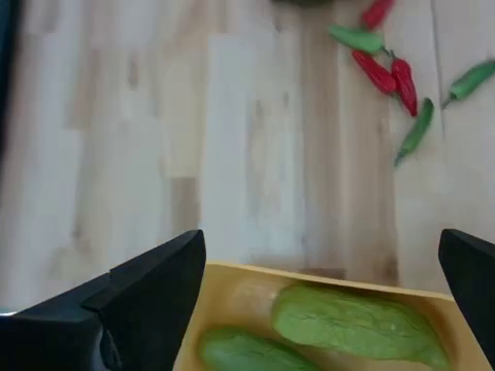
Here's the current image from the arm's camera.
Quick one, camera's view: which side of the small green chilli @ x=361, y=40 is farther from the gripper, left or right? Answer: right
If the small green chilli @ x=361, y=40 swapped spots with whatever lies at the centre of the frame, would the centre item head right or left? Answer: right
